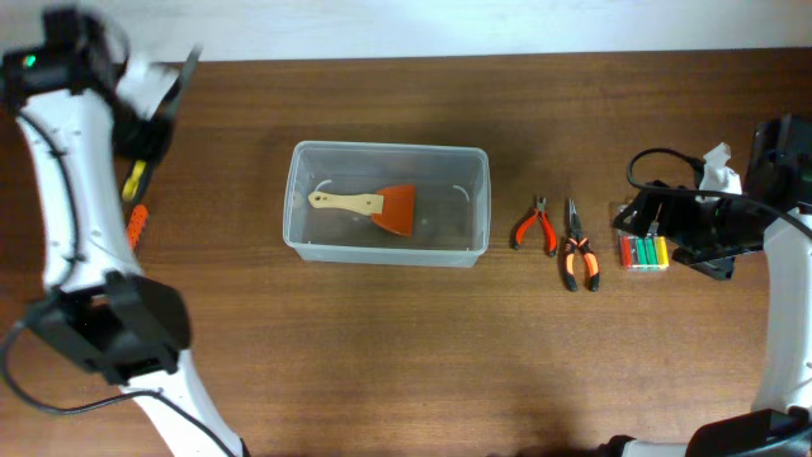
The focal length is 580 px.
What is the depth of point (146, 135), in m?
0.691
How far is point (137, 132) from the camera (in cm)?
66.8
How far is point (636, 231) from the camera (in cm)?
66.6
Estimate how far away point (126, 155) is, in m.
0.702
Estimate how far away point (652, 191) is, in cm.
67.2
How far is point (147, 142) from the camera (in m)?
0.695
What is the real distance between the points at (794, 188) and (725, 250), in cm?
15.2
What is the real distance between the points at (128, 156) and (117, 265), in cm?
27.8
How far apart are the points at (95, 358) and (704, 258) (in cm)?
64.0
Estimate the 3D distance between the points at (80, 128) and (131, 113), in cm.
13.9
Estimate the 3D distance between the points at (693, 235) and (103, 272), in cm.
59.4
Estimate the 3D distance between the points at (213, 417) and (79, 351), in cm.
19.6
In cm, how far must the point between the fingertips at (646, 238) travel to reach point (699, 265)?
8.9
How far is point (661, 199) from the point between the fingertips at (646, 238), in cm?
9.5
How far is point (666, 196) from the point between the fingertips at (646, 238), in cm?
9.6
